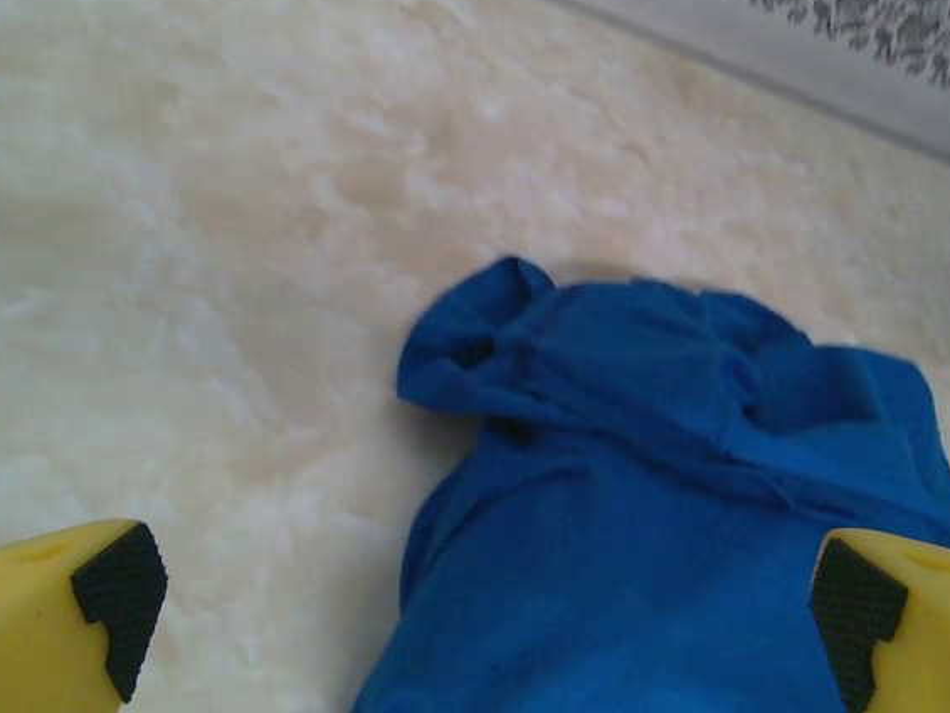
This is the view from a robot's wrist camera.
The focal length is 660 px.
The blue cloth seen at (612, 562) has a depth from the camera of 20.9 centimetres.
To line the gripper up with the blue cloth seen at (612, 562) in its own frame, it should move 4.1 centimetres to the right and 9.0 centimetres down.
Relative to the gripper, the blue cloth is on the right.
